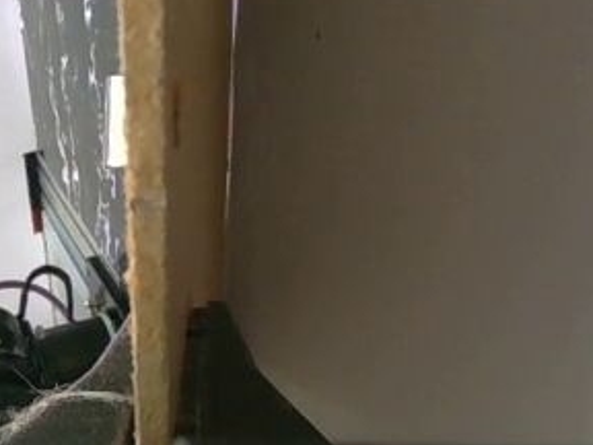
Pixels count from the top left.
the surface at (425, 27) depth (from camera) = 26.7 cm
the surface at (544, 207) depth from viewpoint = 23.8 cm
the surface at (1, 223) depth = 93.0 cm
